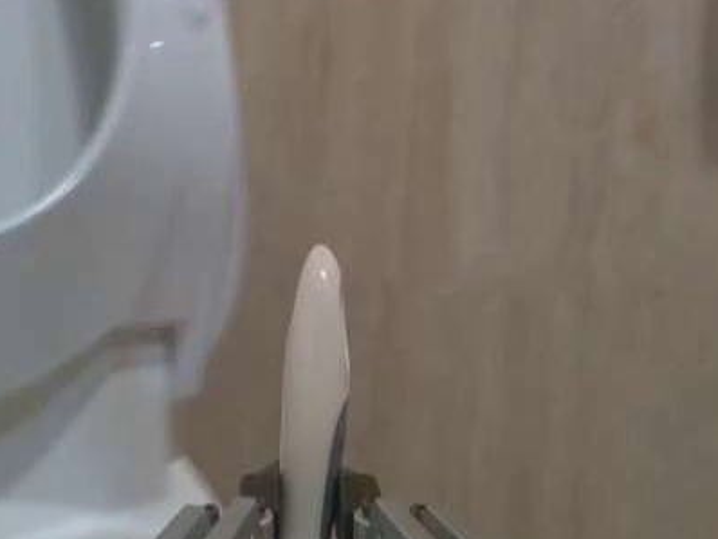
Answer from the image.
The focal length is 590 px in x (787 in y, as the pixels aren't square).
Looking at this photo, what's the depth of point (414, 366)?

63.3 centimeters

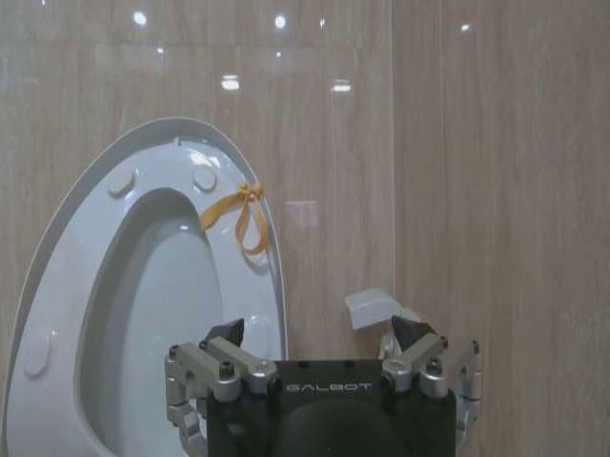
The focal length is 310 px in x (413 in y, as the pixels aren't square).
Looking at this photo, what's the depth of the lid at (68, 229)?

46.8 centimeters

